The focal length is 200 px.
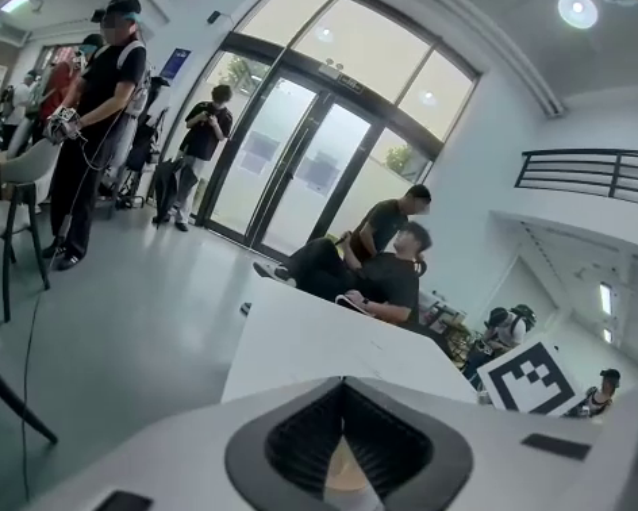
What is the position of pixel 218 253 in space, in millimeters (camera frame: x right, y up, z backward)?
(-1204, 39, -2347)

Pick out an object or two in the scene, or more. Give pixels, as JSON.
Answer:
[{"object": "bowl", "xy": [344, 468]}]

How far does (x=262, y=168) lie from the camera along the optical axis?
2638 mm

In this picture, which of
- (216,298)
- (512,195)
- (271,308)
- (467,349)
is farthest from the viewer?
(467,349)

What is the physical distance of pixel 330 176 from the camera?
106.38 inches

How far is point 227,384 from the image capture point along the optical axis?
222mm

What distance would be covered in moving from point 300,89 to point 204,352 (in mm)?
3134

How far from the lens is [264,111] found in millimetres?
2458

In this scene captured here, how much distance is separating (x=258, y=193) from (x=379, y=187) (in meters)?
1.658

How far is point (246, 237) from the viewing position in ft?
9.230

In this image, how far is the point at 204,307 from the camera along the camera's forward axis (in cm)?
145.1

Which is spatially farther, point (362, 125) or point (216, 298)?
point (362, 125)

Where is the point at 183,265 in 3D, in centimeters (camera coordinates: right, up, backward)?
(-128.8, -7.3, -177.2)

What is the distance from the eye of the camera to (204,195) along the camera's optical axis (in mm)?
2644

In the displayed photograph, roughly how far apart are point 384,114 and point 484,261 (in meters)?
2.764

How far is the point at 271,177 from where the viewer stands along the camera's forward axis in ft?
8.678

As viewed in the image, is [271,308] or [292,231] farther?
[292,231]

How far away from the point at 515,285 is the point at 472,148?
2755 mm
